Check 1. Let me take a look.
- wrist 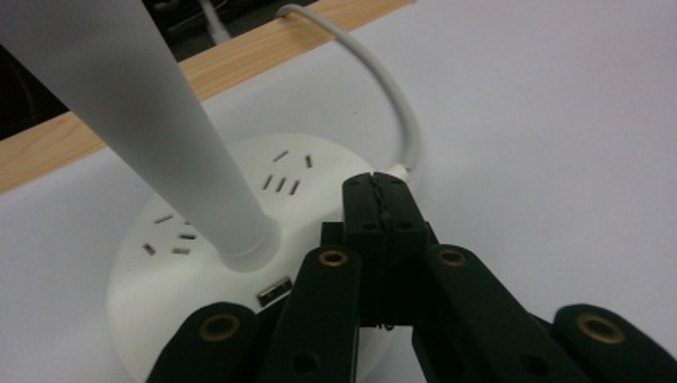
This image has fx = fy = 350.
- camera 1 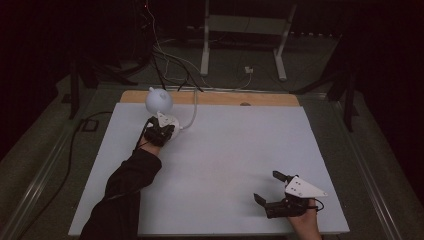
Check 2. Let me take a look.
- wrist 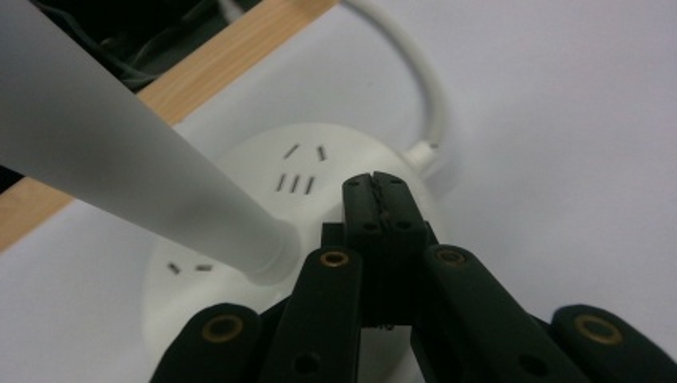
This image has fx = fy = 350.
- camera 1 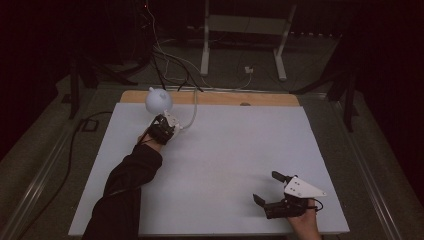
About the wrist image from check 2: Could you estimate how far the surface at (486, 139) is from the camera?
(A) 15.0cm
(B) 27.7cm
A
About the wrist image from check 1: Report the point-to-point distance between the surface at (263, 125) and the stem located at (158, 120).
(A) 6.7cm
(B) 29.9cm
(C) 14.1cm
C
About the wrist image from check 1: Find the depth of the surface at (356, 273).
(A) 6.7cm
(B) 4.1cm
A
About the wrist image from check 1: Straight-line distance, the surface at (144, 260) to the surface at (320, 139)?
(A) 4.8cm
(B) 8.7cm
B
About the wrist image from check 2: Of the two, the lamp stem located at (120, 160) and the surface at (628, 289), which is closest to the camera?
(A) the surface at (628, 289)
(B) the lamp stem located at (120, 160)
B
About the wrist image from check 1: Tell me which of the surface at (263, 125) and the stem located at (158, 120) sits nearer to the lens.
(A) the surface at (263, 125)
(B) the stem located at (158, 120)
B
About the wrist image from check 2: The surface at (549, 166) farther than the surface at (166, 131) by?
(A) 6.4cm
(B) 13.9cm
A
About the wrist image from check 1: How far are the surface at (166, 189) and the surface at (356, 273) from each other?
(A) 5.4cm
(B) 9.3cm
A
